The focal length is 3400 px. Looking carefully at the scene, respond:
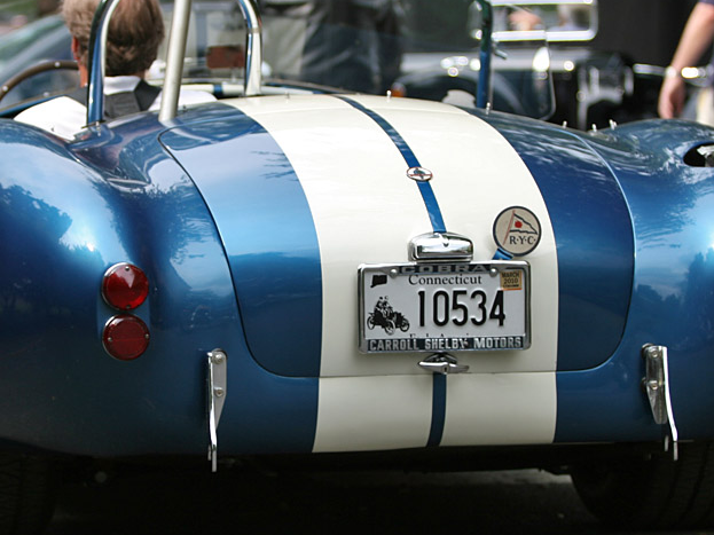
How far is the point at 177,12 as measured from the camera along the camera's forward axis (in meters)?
8.38

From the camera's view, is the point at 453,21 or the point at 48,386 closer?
the point at 48,386

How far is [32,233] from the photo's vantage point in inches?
269

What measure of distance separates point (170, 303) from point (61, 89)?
356 centimetres

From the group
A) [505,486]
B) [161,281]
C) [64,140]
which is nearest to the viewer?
[161,281]

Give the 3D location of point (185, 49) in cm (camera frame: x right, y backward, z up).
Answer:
(-42, -838, 54)

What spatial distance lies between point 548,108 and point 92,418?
3923 mm

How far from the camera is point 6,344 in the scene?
682cm

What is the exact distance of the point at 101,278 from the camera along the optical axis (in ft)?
21.8

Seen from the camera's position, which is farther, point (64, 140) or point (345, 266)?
point (64, 140)

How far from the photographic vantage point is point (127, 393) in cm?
671

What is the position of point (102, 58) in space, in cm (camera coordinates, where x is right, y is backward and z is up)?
(-64, -851, 52)

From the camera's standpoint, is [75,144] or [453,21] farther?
[453,21]

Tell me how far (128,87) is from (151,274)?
2.27 m

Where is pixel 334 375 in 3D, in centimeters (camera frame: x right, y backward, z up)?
(-5, -681, -22)

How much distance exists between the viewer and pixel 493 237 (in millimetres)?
6947

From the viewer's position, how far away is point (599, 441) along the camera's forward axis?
23.3ft

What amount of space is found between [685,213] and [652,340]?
0.34 m

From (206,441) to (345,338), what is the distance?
1.14 feet

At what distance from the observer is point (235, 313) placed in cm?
674

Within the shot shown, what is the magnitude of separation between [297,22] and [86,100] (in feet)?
6.85

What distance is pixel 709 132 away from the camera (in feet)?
26.5

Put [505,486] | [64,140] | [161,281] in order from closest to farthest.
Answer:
[161,281]
[64,140]
[505,486]
